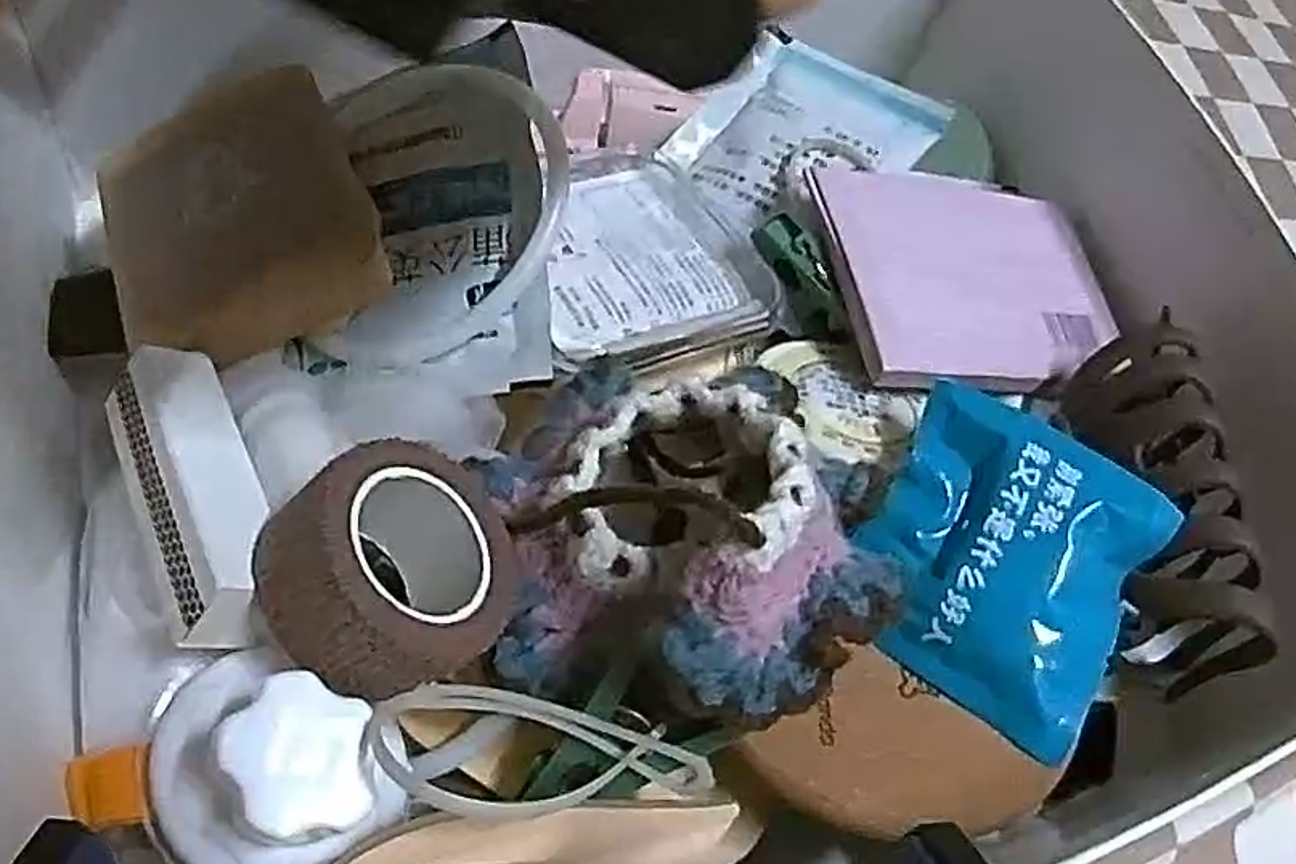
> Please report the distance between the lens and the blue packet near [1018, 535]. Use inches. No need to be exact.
7in
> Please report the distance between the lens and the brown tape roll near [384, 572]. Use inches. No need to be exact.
7in
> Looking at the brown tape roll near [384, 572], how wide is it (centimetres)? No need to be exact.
5cm
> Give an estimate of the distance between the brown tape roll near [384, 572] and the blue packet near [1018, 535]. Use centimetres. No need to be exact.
13cm
